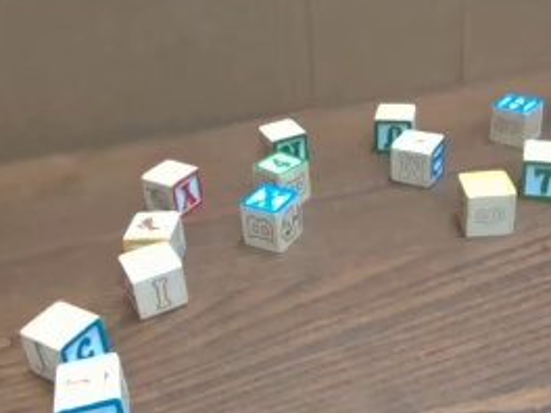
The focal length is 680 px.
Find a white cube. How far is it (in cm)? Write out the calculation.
Position in the image: (155, 272)
Edge pixels: (144, 246), (166, 311)
Apparent size = √((166 - 144)² + (311 - 246)²) = 69 px
Real size ≈ 4.0 cm
Distance = focal length × real size / apparent size = 680 × 4.0 / 69 = 39.4 cm
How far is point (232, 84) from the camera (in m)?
0.631
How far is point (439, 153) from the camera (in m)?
0.492
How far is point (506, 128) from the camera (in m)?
0.533
